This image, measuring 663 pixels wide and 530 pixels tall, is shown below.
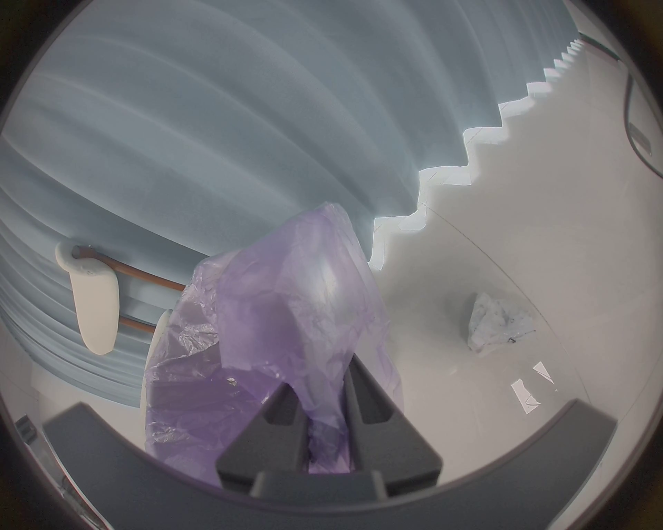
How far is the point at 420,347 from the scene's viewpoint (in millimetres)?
341

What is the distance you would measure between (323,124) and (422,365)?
1.652 feet

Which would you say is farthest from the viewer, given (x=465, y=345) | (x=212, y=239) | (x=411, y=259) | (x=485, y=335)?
(x=411, y=259)

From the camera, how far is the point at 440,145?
34.7cm

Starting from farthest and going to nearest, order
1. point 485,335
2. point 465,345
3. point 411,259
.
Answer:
point 411,259 > point 465,345 > point 485,335

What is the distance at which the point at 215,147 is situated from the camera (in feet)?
0.683

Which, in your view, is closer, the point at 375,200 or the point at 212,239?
the point at 212,239

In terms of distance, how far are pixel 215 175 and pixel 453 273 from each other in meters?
0.524

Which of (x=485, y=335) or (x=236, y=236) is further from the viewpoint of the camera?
(x=236, y=236)

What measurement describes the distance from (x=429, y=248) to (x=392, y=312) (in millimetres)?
184

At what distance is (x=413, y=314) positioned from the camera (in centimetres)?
37.9

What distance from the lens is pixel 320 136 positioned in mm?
288

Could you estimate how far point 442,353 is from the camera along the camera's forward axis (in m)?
0.304

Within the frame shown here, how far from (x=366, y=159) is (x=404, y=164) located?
123mm

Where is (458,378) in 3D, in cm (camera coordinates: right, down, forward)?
(24.8, 21.8, 26.1)

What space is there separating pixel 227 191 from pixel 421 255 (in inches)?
18.67

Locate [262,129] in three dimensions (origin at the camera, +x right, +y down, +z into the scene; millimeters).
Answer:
(-127, -256, 272)

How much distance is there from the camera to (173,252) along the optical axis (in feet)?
1.246

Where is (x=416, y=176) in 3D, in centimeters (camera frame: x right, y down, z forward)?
(22.8, -23.6, 41.6)

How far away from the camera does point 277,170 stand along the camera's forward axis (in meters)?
0.287

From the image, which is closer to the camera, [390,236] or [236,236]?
[236,236]

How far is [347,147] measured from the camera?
29.9 centimetres

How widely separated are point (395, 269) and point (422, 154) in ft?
1.063
